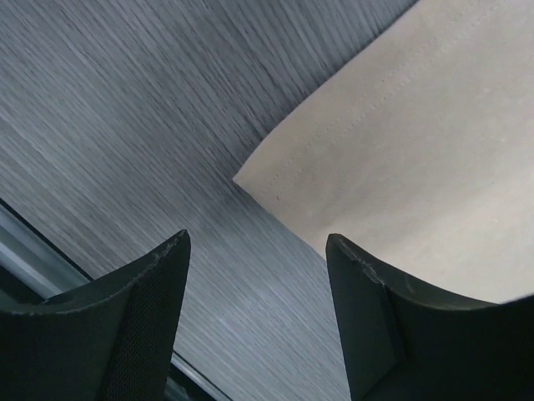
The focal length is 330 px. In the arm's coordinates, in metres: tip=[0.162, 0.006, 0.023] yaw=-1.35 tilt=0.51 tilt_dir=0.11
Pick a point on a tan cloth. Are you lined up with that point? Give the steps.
Tan cloth: pixel (406, 158)
Going straight down, the gripper lands at: (258, 227)
Gap right in the image ≈ 0.068 m
Gap up in the image ≈ 0.035 m
Image right, in the arm's axes = (cos(yaw), sin(yaw)) = (cos(-1.35), sin(-1.35)) = (0.219, -0.976)
Image up, in the arm's axes = (-sin(yaw), cos(yaw)) = (0.976, 0.219)
Move = gap right × image right + gap up × image up = 0.068 × (0.219, -0.976) + 0.035 × (0.976, 0.219) = (0.049, -0.059) m
Target = tip + move = (0.162, 0.006) + (0.049, -0.059) = (0.211, -0.053) m
Length of the move = √(0.049² + (-0.059)²) = 0.077 m
Lined up (within 0.02 m)? 0.077 ≥ 0.02, so no
